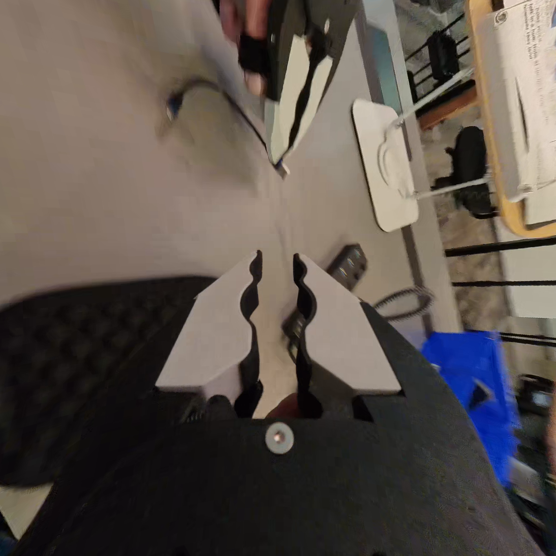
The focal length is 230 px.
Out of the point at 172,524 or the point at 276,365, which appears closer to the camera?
the point at 172,524

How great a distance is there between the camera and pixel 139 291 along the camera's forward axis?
181 mm

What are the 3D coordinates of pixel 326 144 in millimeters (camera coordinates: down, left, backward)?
(-197, -71, -346)

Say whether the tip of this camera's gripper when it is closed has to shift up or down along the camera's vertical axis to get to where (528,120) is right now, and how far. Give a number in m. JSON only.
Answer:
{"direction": "up", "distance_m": 0.173}

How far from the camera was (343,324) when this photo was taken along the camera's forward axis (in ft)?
0.274

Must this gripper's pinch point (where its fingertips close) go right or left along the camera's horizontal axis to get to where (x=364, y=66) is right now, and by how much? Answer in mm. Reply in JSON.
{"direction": "right", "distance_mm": 156}

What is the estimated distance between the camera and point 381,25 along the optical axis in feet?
1.524

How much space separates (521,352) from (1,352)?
19.336 feet

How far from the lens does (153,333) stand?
183 millimetres

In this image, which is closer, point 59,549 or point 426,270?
point 59,549

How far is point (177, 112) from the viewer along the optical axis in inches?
8.73

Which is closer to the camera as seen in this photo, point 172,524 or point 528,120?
point 172,524

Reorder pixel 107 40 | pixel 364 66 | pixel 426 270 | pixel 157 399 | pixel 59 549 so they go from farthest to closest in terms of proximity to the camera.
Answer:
pixel 426 270 → pixel 364 66 → pixel 107 40 → pixel 157 399 → pixel 59 549

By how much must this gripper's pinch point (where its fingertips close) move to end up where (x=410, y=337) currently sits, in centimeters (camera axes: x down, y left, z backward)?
(13.1, -25.7, -29.9)

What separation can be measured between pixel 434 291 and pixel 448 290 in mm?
81

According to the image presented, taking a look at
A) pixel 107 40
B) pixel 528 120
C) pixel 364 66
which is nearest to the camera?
pixel 107 40

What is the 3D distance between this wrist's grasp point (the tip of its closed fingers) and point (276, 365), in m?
0.164

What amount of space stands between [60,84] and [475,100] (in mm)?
2850

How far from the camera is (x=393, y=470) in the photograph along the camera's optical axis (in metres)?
0.045

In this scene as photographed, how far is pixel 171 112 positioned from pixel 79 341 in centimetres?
21.0

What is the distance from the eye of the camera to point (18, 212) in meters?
0.157

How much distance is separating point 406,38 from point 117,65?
126.51 inches

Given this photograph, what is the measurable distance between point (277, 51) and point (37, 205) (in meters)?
0.200

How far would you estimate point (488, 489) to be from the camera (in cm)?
4.6

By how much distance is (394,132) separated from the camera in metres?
0.459

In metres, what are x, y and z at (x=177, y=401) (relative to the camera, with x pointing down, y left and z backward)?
(0.032, 0.026, -0.060)

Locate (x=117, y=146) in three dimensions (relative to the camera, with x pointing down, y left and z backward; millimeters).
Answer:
(-108, 132, -192)
